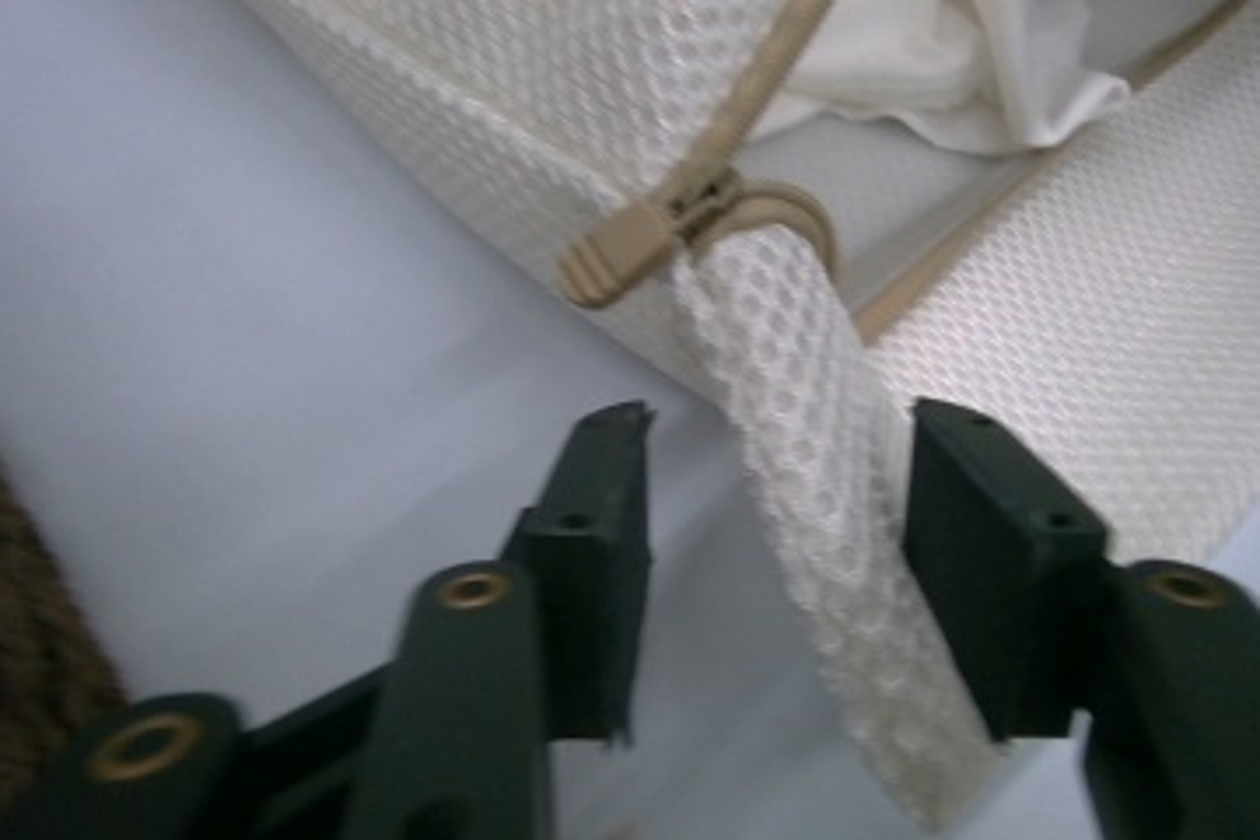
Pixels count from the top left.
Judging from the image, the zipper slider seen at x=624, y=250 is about 1.0 inches long.
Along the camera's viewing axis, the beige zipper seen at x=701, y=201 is 3.5 inches out.
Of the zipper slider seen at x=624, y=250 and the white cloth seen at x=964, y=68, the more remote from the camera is the white cloth.
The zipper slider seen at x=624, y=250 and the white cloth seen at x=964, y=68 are 5.1 inches apart.
